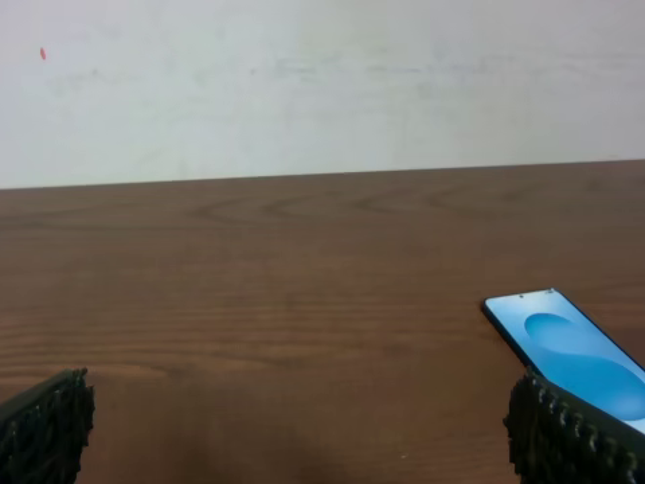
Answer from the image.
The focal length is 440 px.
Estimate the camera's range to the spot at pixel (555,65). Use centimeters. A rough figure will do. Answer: 61
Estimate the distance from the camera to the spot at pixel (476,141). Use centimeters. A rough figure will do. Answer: 65
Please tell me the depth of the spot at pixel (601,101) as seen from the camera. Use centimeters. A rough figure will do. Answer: 65
